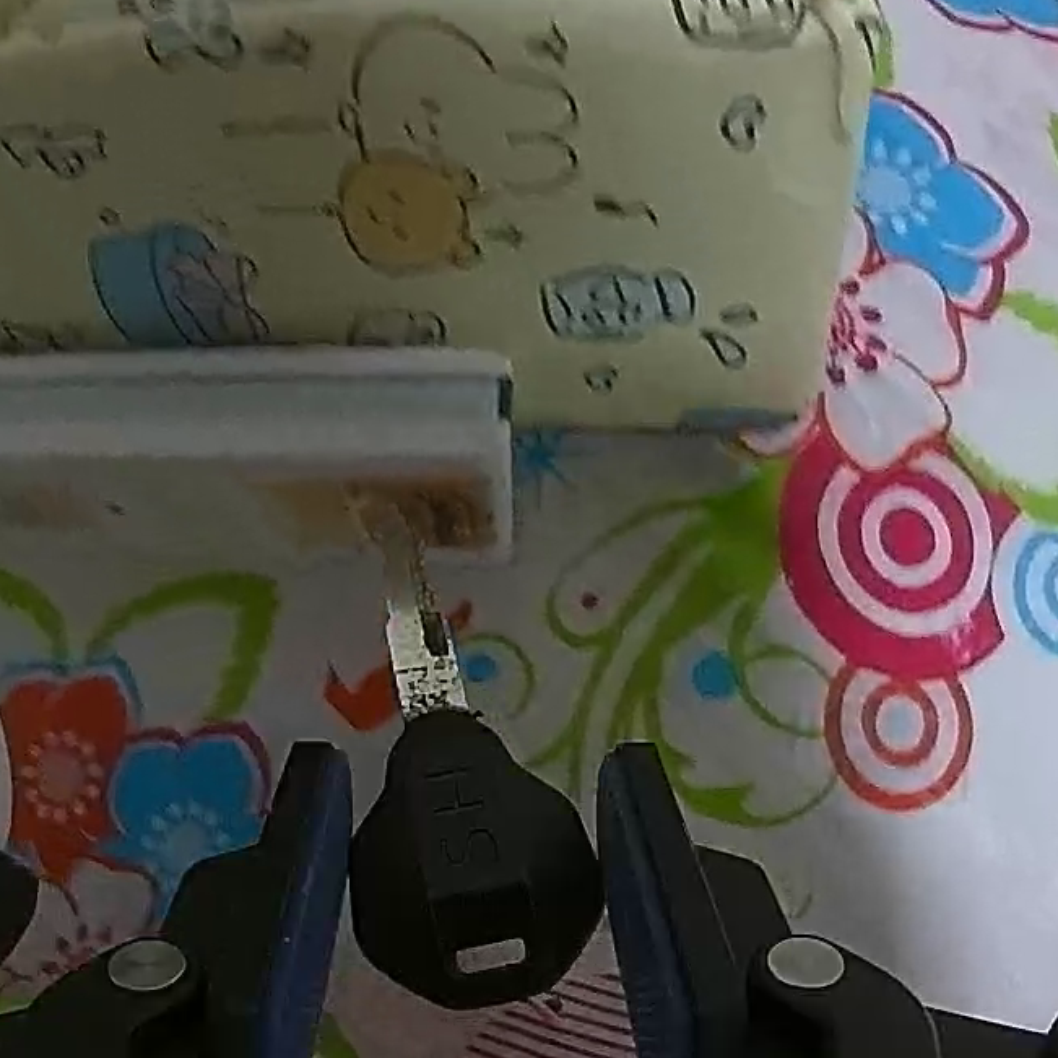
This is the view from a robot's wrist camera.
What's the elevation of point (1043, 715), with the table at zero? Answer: 0.0 cm.
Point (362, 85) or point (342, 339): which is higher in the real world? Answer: Point (362, 85).
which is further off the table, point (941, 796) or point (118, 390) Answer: Point (118, 390).
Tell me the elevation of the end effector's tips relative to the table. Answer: 3.8 cm.
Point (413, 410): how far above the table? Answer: 4.1 cm.
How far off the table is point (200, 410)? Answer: 4.1 cm.
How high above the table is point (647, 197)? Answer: 7.2 cm.
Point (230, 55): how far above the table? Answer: 9.6 cm.
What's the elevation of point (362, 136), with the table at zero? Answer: 8.3 cm.
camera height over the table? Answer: 17.0 cm.
